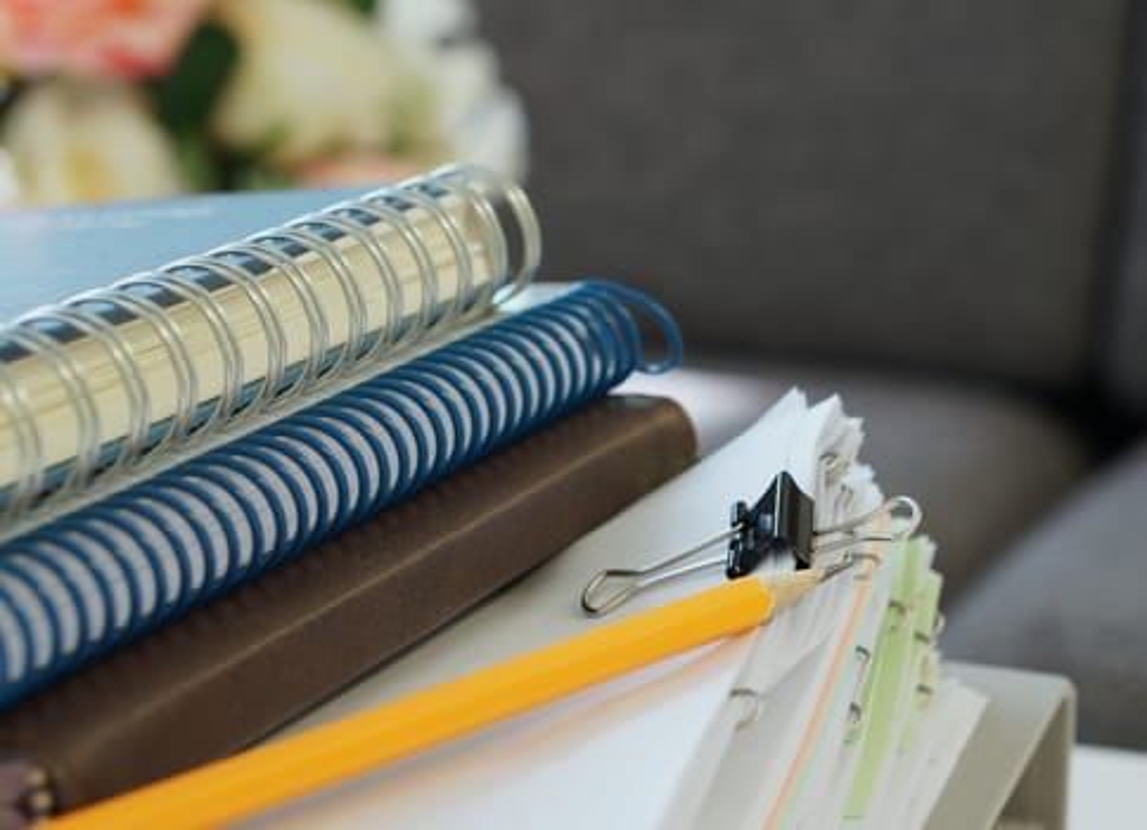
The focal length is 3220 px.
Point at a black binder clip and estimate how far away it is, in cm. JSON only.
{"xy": [754, 544], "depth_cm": 63.1}
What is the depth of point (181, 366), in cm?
59.5
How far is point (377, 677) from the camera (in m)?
0.618
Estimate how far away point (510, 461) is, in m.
0.664
